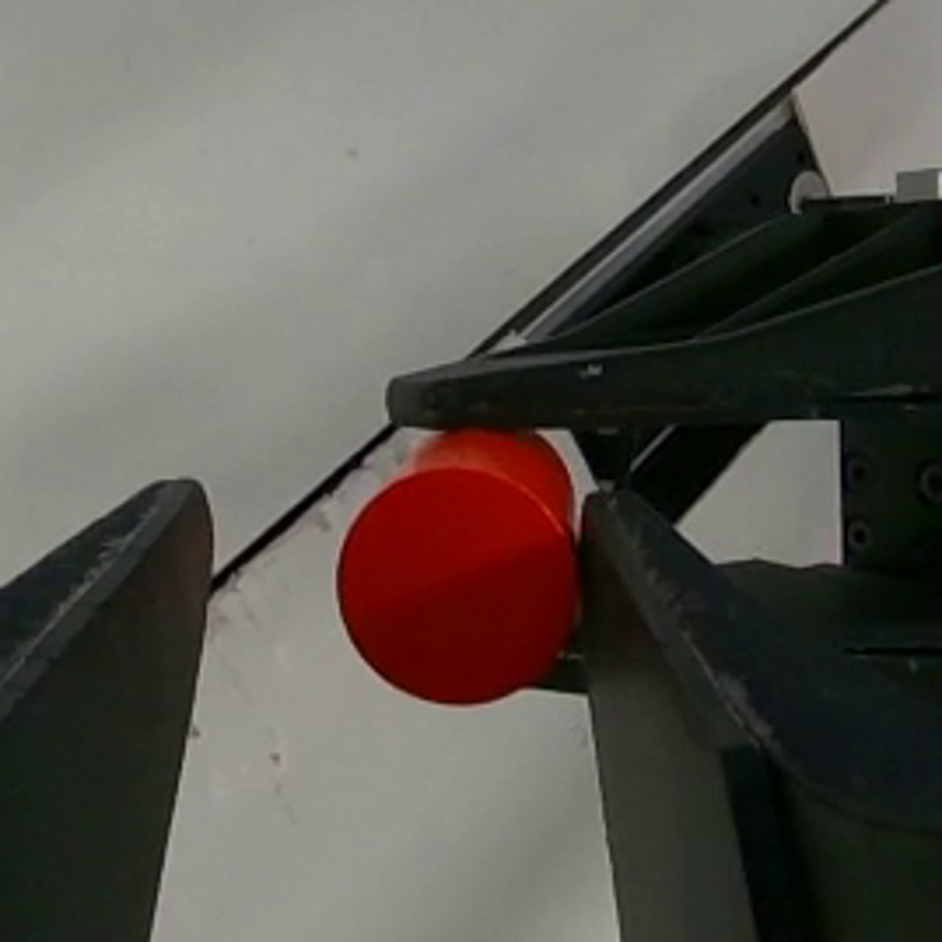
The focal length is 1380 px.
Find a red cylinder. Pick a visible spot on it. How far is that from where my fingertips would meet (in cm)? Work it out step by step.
Where the fingertips would meet: at (394, 514), depth: about 14.9 cm
Red cylinder: at (453, 583), depth: about 13.4 cm
Forward = object depth - fingertip depth = 13.4 - 14.9 = -1.5 cm
Right of the fingertips: about 0.6 cm
Down from the fingertips: about 0.5 cm
Straight-line distance = sqrt(forward^2 + right^2 + down^2) = sqrt((-1.5)^2 + 0.6^2 + 0.5^2) = 1.7 cm
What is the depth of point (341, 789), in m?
0.506
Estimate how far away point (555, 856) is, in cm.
57.7
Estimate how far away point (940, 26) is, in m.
0.723
